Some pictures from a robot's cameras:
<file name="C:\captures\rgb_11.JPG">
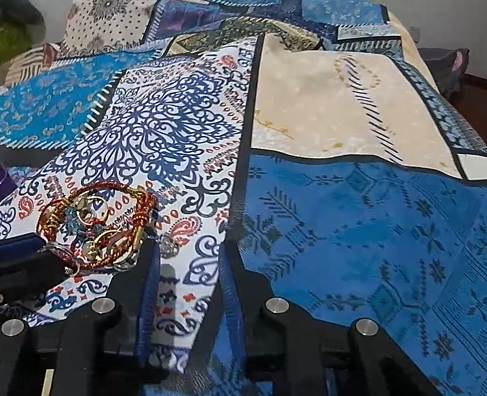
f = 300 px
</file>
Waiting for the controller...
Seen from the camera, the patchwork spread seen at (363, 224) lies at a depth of 14.3 centimeters.
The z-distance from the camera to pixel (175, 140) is 18.7 centimeters.
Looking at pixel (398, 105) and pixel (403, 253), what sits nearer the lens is pixel (403, 253).
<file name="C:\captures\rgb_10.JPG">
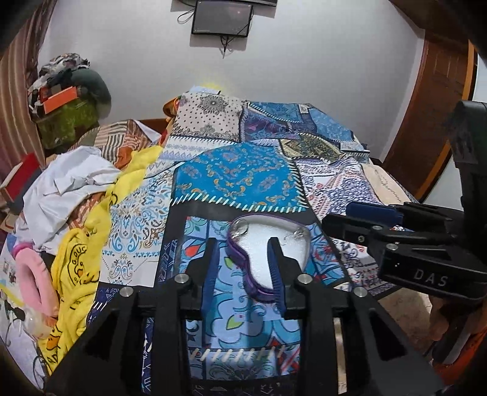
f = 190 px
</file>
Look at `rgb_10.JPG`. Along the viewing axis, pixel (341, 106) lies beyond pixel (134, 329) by 142.1 centimeters.
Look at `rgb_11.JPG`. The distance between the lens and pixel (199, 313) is 10.8 centimeters.
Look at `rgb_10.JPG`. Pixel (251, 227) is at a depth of 22.9 centimeters.
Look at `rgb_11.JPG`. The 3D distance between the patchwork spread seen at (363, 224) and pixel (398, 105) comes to 15.9 centimeters.
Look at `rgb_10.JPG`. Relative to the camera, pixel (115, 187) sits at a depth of 34.5 centimeters.
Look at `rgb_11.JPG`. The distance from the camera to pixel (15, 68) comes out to 82.6 centimeters.
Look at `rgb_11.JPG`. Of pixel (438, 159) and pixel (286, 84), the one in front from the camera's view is pixel (438, 159).
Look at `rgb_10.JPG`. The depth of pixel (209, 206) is 26.0 centimeters.
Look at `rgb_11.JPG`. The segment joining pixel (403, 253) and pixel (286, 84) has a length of 17.8 centimeters.
